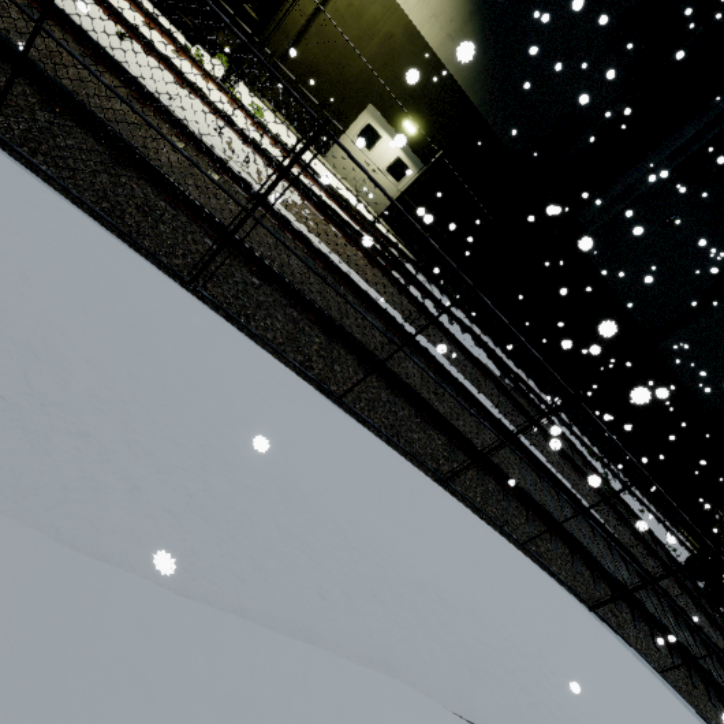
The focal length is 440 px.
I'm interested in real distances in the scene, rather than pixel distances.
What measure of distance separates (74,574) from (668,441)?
28617 millimetres

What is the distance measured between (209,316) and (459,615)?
13.0 feet

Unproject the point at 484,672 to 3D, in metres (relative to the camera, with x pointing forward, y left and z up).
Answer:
(4.25, -1.18, -2.99)

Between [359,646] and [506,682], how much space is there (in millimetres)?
1994

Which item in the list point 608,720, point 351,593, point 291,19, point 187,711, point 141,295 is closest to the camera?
point 187,711

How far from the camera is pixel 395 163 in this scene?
16218 millimetres

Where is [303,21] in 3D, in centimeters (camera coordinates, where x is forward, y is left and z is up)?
(1342, 180, 1057)

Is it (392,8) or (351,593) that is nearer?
(351,593)

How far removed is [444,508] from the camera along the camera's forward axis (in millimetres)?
5685

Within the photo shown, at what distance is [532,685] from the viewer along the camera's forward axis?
4689 millimetres

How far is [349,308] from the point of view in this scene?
7461 millimetres

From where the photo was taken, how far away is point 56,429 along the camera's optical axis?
2.66 meters

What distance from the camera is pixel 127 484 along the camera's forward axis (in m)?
2.80

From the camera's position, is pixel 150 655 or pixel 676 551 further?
pixel 676 551

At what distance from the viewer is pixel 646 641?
8.16 m

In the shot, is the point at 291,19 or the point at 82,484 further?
the point at 291,19

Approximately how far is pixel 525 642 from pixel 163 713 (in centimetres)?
442

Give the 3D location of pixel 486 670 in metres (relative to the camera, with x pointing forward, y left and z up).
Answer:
(4.30, -1.22, -3.00)

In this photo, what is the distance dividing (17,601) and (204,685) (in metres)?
0.96

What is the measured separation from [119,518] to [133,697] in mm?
1013

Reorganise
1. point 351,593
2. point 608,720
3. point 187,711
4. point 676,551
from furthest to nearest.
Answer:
point 676,551, point 608,720, point 351,593, point 187,711

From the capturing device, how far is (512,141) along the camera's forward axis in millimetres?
15796

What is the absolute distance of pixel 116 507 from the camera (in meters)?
2.69
